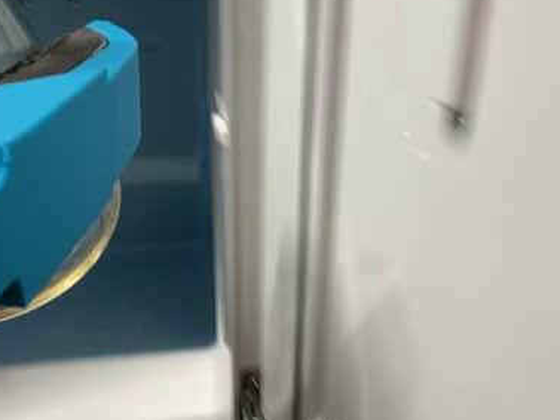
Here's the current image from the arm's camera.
**Question:** Say which is more distant from the camera: pixel x=27, y=322 or pixel x=452, y=371.
**Answer:** Pixel x=27, y=322

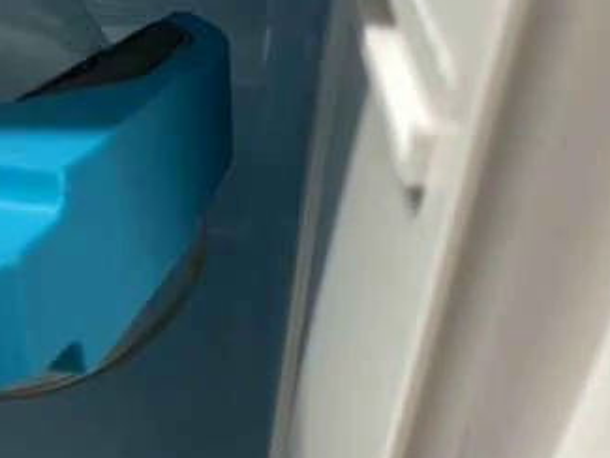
**Question:** Say which is more distant from the camera: pixel x=256, y=4 or pixel x=558, y=77.
**Answer:** Pixel x=256, y=4

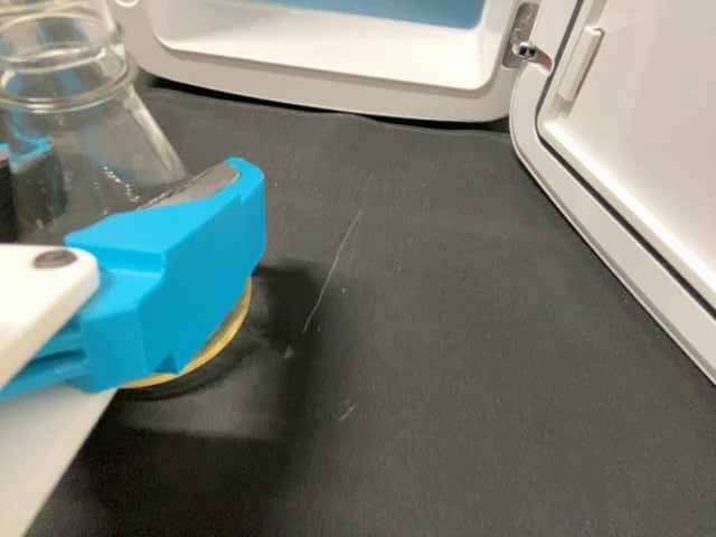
**Question:** Say which is more distant from the camera: pixel x=284, y=133 or pixel x=677, y=443.
**Answer:** Pixel x=284, y=133

